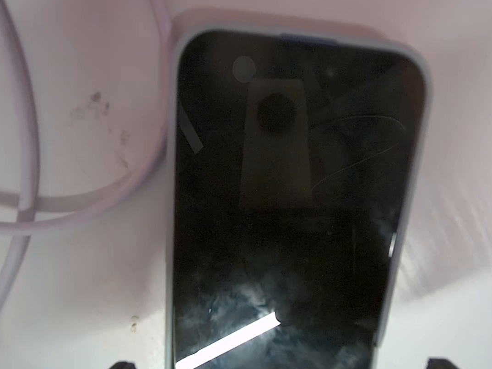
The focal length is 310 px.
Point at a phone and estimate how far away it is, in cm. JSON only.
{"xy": [294, 244], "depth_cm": 9.9}
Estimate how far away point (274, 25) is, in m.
0.093
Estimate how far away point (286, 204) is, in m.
0.095
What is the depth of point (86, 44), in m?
0.094
